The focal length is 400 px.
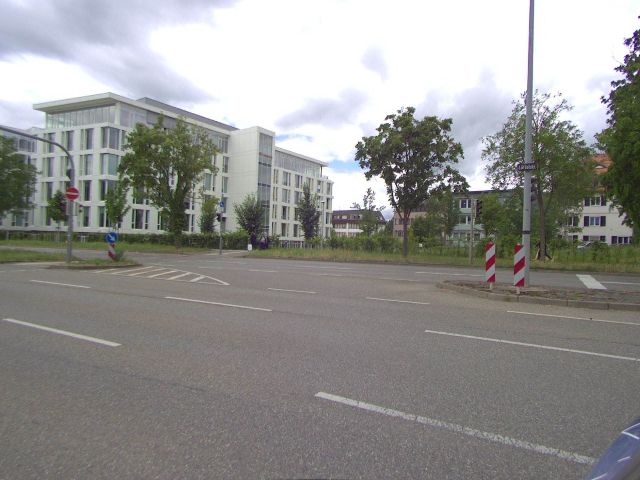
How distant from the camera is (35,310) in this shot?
23.8ft

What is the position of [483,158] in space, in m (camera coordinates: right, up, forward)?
(8.80, 4.24, 21.38)

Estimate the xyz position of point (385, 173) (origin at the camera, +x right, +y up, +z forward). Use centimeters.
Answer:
(381, 369, 2303)

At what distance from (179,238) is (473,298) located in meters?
36.6

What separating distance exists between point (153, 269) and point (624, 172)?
1064 inches

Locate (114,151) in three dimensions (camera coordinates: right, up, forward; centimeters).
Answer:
(-2834, 1174, 5430)

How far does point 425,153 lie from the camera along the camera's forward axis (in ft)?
78.0

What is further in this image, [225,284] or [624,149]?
[624,149]

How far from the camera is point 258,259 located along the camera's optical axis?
23.2m

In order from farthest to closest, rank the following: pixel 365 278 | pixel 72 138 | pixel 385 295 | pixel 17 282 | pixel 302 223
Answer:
pixel 72 138 > pixel 302 223 > pixel 365 278 > pixel 17 282 > pixel 385 295

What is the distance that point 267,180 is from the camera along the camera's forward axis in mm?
70958

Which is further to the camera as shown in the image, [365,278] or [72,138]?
[72,138]

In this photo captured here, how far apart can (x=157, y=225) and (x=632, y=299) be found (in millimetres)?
59925

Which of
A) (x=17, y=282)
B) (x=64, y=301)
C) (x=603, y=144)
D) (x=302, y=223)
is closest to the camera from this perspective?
(x=64, y=301)

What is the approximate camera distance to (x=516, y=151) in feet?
61.9

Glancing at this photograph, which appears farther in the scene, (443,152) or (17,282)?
(443,152)

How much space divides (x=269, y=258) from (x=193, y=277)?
36.8ft

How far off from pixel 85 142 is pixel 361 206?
42.2m

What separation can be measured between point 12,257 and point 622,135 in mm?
28874

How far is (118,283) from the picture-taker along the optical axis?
11240 mm

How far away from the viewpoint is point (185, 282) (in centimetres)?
1199

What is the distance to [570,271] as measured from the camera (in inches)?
688

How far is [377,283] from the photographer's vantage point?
12462 mm
